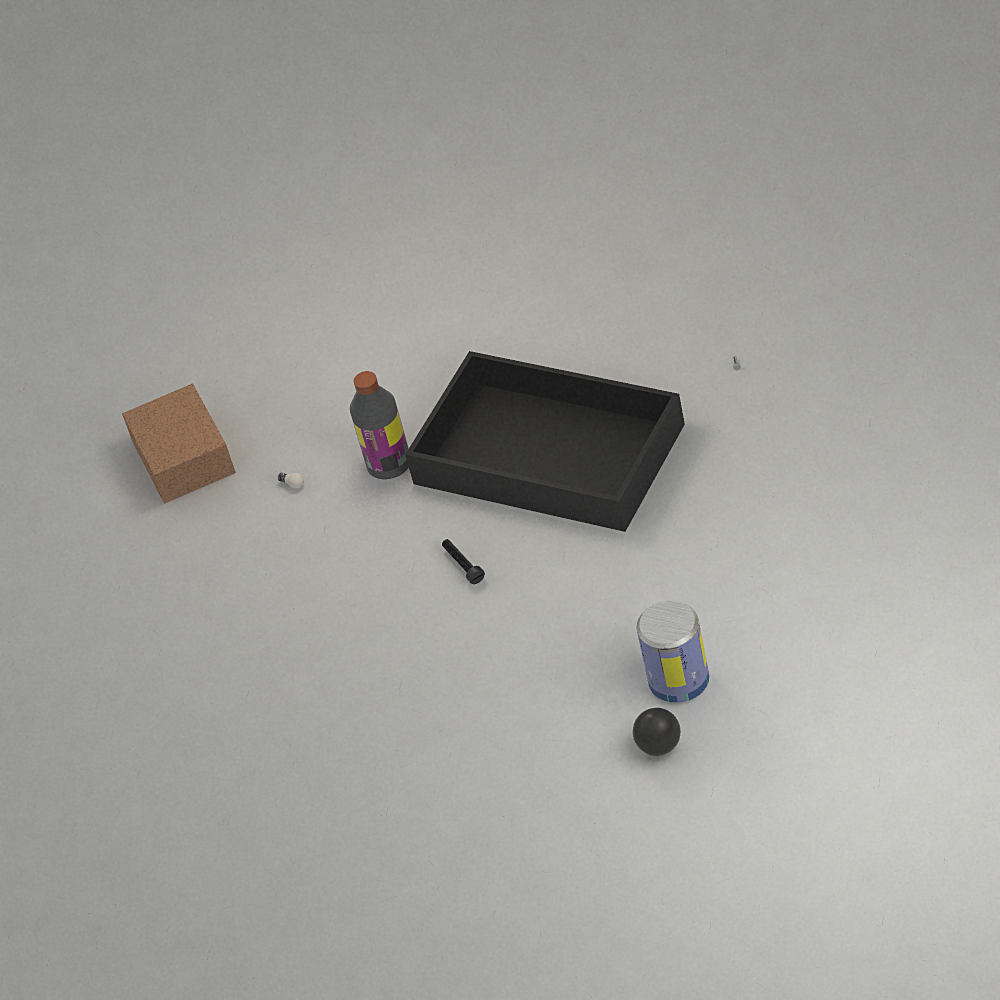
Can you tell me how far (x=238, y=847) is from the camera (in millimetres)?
3740

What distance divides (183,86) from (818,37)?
0.960 meters

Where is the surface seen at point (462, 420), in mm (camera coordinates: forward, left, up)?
(4163, 50, 105)

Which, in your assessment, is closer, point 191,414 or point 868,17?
point 191,414

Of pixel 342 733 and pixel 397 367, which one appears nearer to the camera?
pixel 342 733

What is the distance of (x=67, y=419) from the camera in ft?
14.114

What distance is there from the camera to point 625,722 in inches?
148.32

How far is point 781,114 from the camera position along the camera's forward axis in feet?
14.691

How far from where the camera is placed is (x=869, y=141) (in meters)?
4.406

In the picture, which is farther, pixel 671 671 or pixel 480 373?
pixel 480 373

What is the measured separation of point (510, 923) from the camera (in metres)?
3.595

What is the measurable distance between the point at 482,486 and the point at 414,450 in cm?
10.3

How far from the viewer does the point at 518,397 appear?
417.4 centimetres

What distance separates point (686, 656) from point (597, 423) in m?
0.501

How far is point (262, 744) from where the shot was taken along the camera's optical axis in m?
3.843

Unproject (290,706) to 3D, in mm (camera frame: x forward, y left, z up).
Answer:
(3877, 258, -254)

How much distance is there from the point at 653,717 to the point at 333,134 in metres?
1.293
